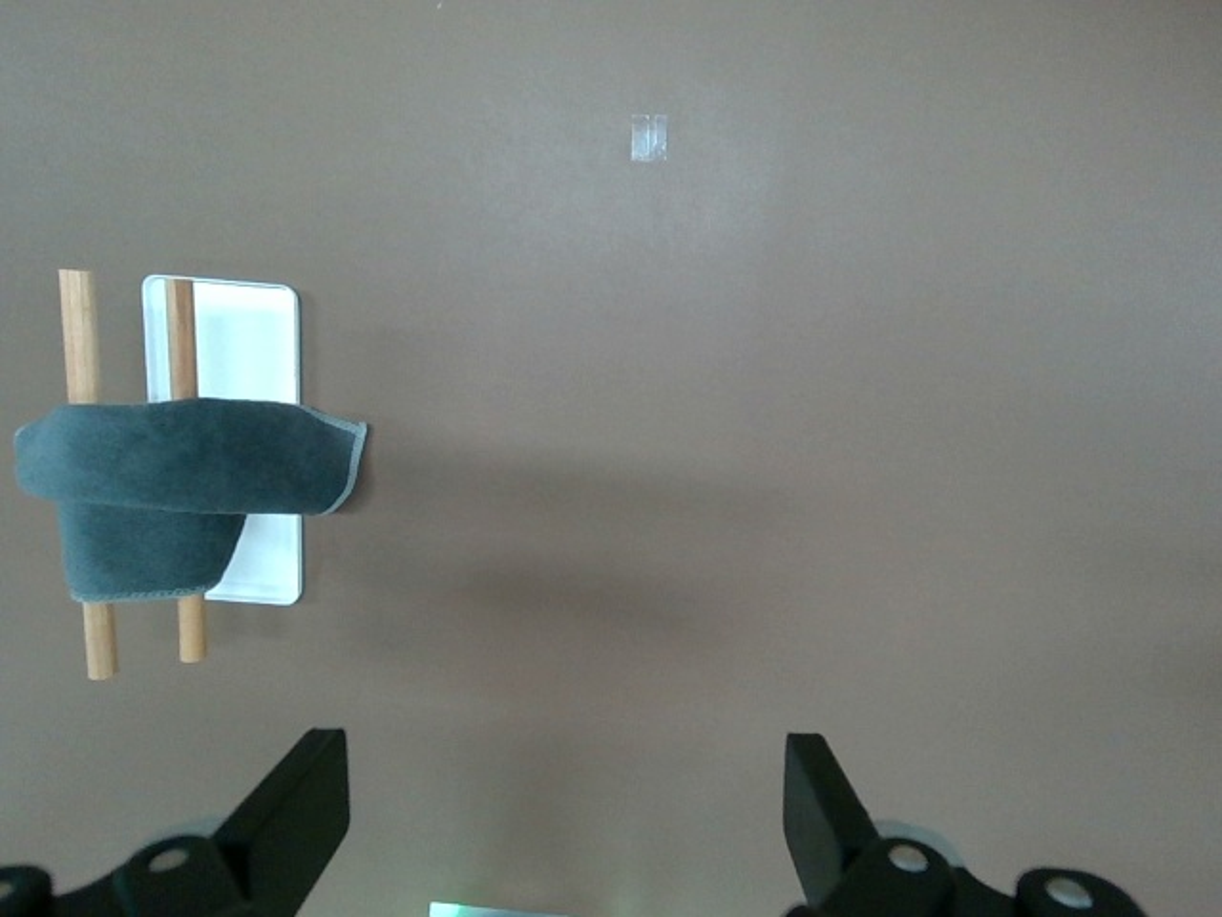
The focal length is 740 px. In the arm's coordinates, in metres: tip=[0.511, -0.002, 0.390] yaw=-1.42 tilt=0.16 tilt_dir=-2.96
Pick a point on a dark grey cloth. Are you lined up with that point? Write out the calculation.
Dark grey cloth: pixel (182, 497)
Where the gripper would land: (599, 422)
Gap right in the image ≈ -0.241 m
Gap up in the image ≈ -0.016 m
Image right, in the arm's axes = (cos(yaw), sin(yaw)) = (cos(-1.42), sin(-1.42)) = (0.150, -0.989)
Image up, in the arm's axes = (-sin(yaw), cos(yaw)) = (0.989, 0.150)
Move = gap right * image right + gap up * image up = -0.241 * (0.150, -0.989) + (-0.016) * (0.989, 0.150) = (-0.052, 0.236) m
Goal = tip + move = (0.511, -0.002) + (-0.052, 0.236) = (0.459, 0.234) m
Distance to move = sqrt((-0.052)^2 + 0.236^2) = 0.242 m
Lined up (within 0.02 m)? 0.242 >= 0.02, so no
